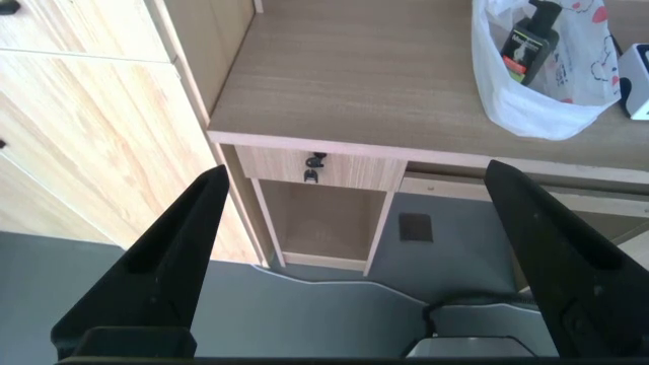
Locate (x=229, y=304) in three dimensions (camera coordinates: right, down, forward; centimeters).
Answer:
(-28.8, 35.5, 106.0)

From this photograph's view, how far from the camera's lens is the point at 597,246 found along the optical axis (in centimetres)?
8.6

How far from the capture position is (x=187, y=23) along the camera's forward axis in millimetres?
431

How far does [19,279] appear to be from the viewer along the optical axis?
111.2cm

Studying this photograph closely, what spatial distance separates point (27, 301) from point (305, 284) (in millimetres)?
875

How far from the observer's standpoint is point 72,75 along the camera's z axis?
45.5 centimetres

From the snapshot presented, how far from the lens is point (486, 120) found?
0.52m

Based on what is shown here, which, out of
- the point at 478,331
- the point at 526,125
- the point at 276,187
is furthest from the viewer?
the point at 478,331

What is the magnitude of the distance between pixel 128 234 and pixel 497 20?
990mm

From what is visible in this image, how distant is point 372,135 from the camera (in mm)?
502

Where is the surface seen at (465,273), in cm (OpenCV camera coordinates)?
(47.1, 27.1, 111.2)

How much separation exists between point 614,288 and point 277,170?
54.2 cm

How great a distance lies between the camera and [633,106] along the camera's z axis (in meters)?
0.52

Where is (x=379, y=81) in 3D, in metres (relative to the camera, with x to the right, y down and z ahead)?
(0.096, -0.182, 0.567)

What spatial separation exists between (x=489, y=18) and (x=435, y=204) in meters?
0.80

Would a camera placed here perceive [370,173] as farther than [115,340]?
Yes

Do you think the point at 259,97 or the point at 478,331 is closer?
the point at 259,97

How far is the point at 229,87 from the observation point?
1.825ft

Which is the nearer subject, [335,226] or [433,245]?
[335,226]

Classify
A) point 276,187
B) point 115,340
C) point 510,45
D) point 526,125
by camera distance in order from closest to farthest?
point 115,340 < point 526,125 < point 510,45 < point 276,187

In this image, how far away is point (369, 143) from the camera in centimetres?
49.3

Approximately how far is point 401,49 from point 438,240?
74.8cm

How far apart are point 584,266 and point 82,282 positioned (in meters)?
1.36
